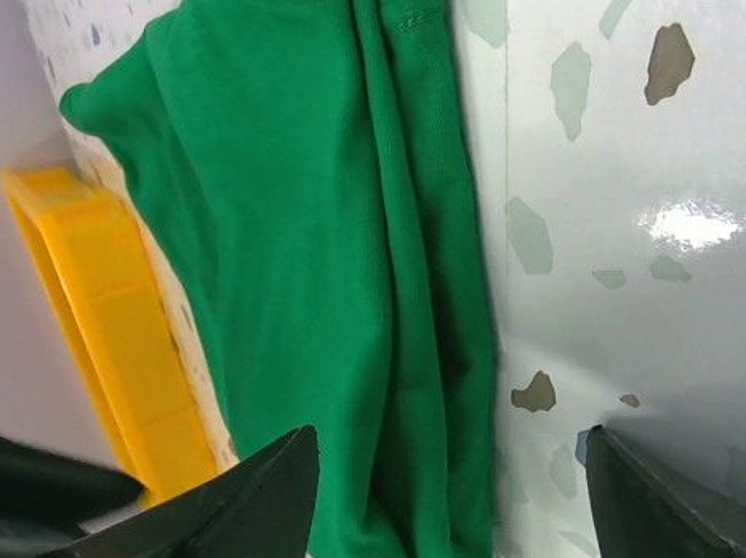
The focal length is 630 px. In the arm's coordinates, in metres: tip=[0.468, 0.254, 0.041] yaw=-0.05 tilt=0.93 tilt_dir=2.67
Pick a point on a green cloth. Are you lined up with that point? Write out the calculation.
Green cloth: at (276, 117)
Going straight down, the gripper lands at: (536, 397)
Error right in the picture ~ -0.075 m
Error up in the picture ~ 0.062 m
Picture right, in the arm's axes = (cos(yaw), sin(yaw)) = (cos(-0.05), sin(-0.05)) = (0.999, -0.050)
Picture up, in the arm's axes = (-sin(yaw), cos(yaw)) = (0.050, 0.999)
Move = error right * picture right + error up * picture up = -0.075 * (0.999, -0.050) + 0.062 * (0.050, 0.999) = (-0.072, 0.066) m
New position = tip + move = (0.468, 0.254) + (-0.072, 0.066) = (0.396, 0.320) m
Distance to move = sqrt((-0.072)**2 + 0.066**2) = 0.098 m
Lined up (within 0.02 m)? 0.098 >= 0.02, so no
